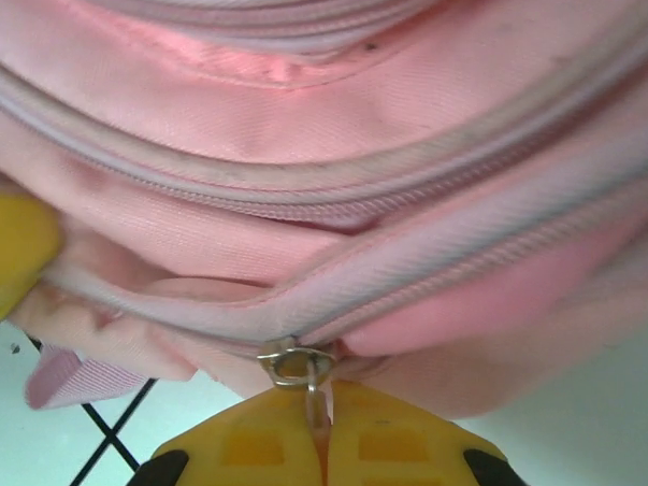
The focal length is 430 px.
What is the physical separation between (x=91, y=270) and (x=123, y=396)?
9.4 cm

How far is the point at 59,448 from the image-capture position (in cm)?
18.4

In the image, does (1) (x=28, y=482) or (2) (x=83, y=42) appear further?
(1) (x=28, y=482)

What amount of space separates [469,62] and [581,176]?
3.3 centimetres

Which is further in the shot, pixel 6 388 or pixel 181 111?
pixel 6 388

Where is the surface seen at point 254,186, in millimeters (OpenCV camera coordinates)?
(-16, -13, 96)

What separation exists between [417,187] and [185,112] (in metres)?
0.057

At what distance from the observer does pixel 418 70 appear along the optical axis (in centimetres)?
9.4

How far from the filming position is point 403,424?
0.070 m

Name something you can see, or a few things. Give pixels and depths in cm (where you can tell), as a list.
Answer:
- slider ring [294,363]
- pale zipper track [425,254]: 8.8 cm

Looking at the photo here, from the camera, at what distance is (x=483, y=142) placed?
0.088 metres

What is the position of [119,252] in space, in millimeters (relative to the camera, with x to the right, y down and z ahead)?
(-56, 3, 115)

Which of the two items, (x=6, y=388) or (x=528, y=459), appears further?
(x=6, y=388)

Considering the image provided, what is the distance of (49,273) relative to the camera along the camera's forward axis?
0.372ft

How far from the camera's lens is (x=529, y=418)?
140mm

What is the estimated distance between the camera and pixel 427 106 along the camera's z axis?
0.300 ft

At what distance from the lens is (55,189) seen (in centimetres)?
10.7
